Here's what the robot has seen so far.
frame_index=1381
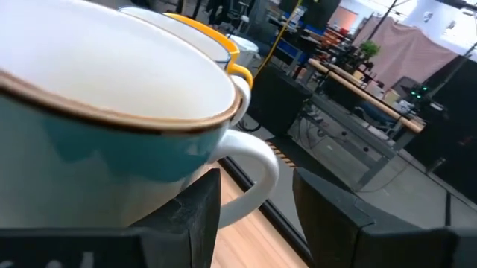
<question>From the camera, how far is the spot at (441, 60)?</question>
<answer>Roughly 8.9 ft from the viewpoint.</answer>
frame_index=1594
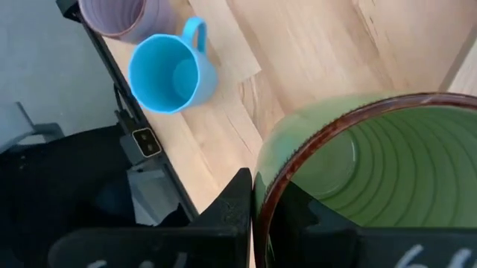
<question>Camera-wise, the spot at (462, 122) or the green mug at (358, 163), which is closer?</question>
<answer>Looks like the spot at (462, 122).</answer>
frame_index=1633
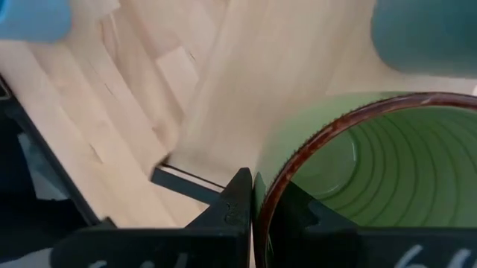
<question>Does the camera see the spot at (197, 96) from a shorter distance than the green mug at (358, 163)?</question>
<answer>No</answer>
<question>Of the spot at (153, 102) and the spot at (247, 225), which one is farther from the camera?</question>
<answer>The more distant is the spot at (153, 102).</answer>
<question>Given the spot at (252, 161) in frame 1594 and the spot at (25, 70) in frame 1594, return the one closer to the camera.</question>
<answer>That would be the spot at (252, 161) in frame 1594.</answer>
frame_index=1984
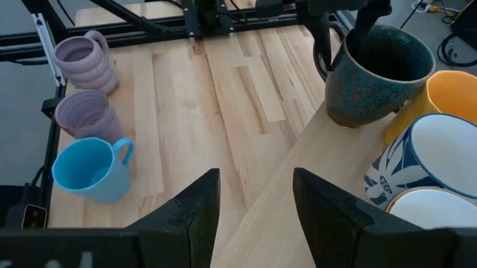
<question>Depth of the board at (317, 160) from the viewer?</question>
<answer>The depth is 1.1 ft.</answer>
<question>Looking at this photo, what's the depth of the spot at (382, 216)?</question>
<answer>Approximately 0.2 ft.</answer>
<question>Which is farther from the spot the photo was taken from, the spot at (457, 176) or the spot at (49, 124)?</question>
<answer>It's the spot at (49, 124).</answer>
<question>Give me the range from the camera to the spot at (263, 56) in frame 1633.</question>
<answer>0.6 ft from the camera.</answer>
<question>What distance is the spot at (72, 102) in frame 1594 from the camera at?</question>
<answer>Around 4.7 ft.</answer>
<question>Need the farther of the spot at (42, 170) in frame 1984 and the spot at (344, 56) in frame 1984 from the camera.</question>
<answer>Looks like the spot at (42, 170) in frame 1984.</answer>
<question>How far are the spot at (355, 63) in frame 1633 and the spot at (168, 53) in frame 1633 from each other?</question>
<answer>Close to 0.8 ft.</answer>
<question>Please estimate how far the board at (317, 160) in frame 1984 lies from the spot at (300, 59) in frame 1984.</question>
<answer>My estimate is 1.3 ft.</answer>
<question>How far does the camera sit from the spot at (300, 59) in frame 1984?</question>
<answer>Somewhere near 2.1 ft.</answer>
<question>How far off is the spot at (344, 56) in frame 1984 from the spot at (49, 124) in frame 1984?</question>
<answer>approx 1.9 ft</answer>
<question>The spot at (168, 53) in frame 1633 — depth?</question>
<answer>Somewhere near 1.0 ft.</answer>
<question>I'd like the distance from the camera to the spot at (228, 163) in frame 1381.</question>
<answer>Depth: 1.6 ft.</answer>
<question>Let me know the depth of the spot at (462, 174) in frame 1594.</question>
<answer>I'd estimate 0.3 ft.</answer>
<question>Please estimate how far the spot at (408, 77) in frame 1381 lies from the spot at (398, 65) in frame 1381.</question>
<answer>Roughly 0.6 ft in a straight line.</answer>
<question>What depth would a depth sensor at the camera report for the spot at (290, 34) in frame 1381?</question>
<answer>Depth: 9.3 ft.</answer>
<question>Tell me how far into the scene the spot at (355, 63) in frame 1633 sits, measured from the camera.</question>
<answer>Maybe 0.6 ft.</answer>
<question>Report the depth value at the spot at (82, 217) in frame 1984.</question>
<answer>The camera is 1.3 ft from the spot at (82, 217) in frame 1984.</answer>
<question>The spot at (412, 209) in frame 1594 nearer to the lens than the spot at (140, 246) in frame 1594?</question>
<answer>No</answer>
